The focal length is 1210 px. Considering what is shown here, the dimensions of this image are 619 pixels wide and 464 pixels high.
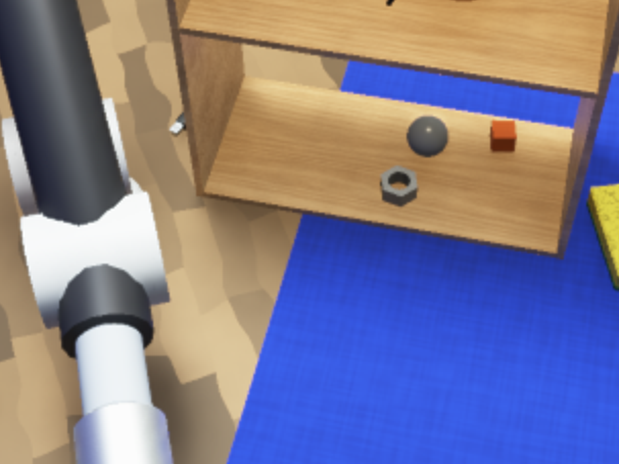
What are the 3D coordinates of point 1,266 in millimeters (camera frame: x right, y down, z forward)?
(-279, 31, 1104)

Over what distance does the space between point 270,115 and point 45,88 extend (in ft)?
1.179

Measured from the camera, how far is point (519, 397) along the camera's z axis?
1.014 meters

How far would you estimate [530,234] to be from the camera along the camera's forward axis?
3.618ft

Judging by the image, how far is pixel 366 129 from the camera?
1.179 meters

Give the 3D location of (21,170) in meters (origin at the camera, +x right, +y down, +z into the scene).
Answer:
(-0.233, -0.050, 0.988)

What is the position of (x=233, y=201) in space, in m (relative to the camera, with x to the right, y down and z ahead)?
(-0.071, -0.029, 1.139)

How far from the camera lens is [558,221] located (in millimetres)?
1110

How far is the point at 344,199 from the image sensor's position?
1130 millimetres

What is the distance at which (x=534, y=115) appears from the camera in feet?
3.923

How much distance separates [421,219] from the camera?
3.657ft

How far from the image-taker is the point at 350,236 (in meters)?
1.115

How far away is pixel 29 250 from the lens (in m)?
0.857
